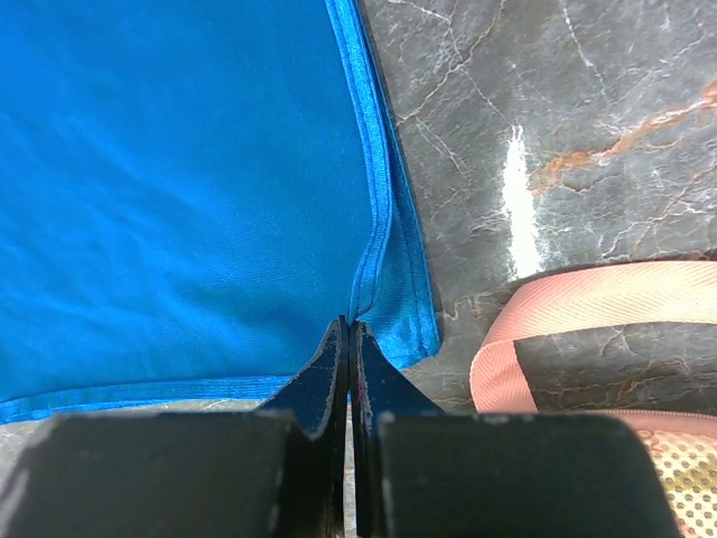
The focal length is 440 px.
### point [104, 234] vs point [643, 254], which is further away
Point [104, 234]

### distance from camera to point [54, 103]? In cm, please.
16.7 cm

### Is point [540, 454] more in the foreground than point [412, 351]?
Yes

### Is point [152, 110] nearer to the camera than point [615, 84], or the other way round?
Point [615, 84]

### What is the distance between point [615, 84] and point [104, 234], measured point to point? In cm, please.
19.7 cm

